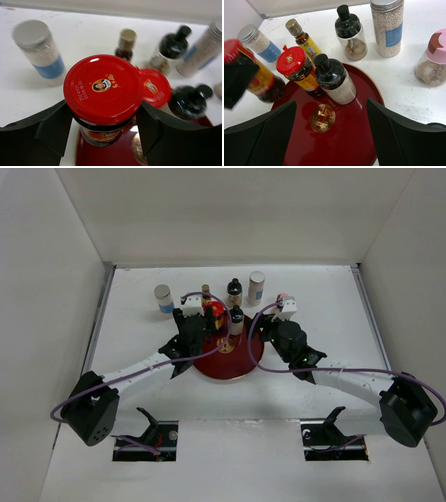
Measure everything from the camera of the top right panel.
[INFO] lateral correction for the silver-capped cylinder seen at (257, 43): left
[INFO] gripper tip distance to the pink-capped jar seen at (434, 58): 19.5 cm
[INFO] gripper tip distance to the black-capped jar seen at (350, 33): 20.4 cm
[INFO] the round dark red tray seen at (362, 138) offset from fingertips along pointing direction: 1.4 cm
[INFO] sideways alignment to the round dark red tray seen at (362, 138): 6.2 cm right
